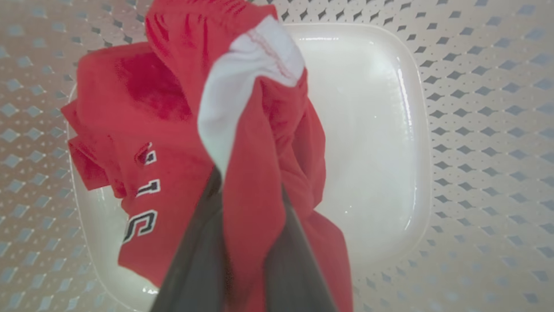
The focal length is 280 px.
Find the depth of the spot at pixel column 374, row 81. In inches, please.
About 8.9 inches
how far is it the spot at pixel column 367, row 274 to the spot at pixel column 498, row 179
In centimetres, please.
About 11.1 centimetres
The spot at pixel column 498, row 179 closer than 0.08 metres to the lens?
No
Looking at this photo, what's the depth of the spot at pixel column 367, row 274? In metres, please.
About 0.227 metres
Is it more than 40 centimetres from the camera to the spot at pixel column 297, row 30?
No
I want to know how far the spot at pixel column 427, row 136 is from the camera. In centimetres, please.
About 22.7 centimetres
